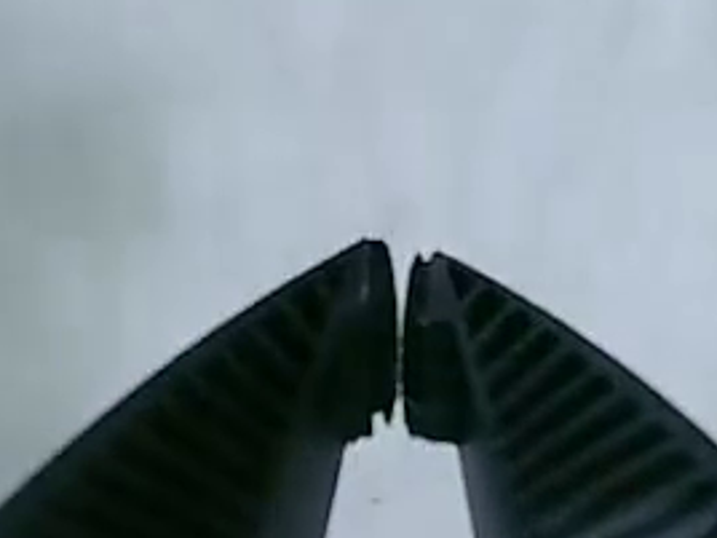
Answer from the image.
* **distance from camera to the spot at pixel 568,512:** 9.6 cm
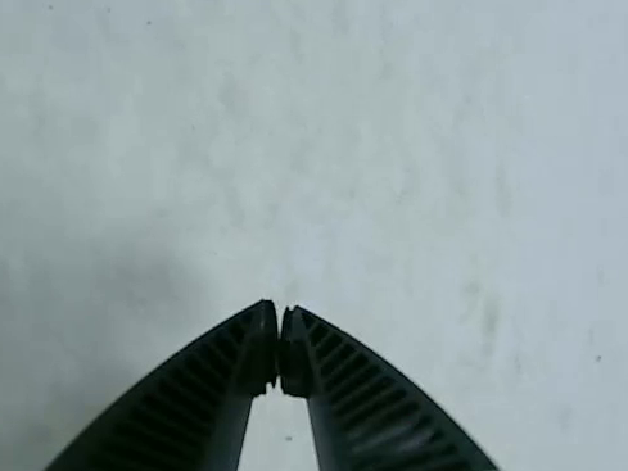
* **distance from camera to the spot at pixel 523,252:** 20.9 cm
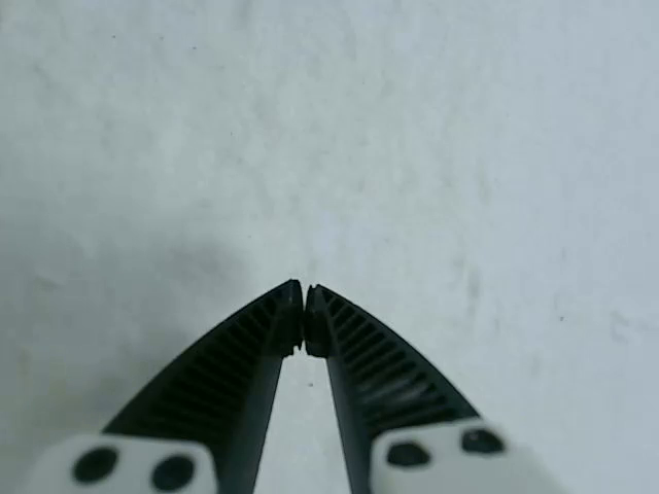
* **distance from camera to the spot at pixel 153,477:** 7.1 cm
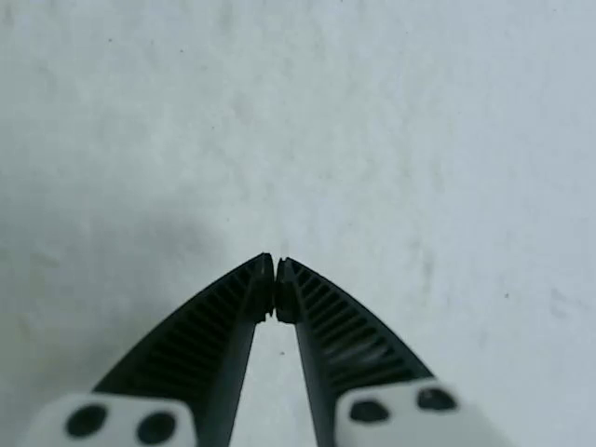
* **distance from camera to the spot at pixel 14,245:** 13.4 cm
